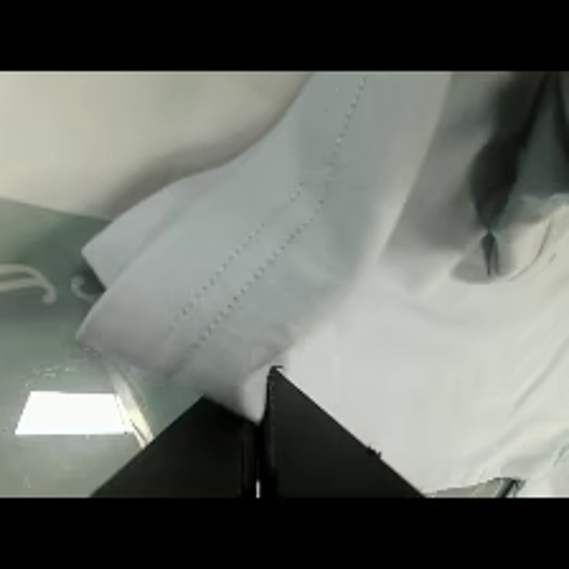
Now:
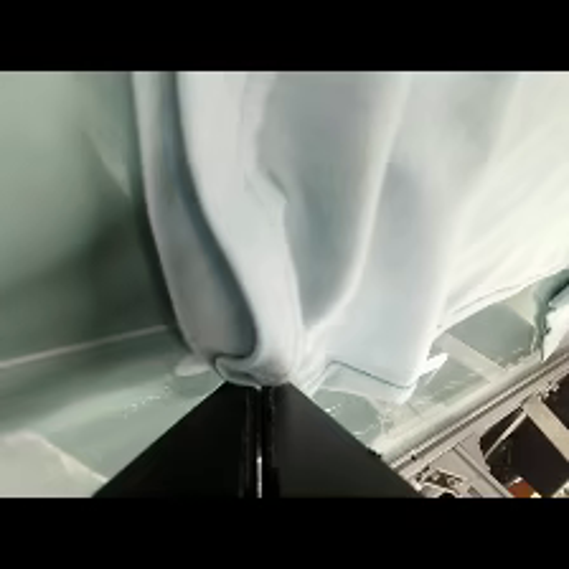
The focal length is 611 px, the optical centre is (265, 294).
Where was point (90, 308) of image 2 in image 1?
out of view
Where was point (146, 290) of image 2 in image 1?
out of view
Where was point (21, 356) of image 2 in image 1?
out of view
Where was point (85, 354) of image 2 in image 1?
out of view
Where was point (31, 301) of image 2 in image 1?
out of view
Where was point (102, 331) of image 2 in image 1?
out of view
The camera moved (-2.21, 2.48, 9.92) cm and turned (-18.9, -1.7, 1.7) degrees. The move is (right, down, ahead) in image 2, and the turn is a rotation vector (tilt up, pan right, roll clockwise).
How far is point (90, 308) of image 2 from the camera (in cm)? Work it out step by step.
Match in image 1: out of view, so can't triangulate
Estimated depth ≈ 12.2 cm
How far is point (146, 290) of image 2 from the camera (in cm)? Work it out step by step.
Match in image 1: out of view, so can't triangulate
Estimated depth ≈ 12.8 cm
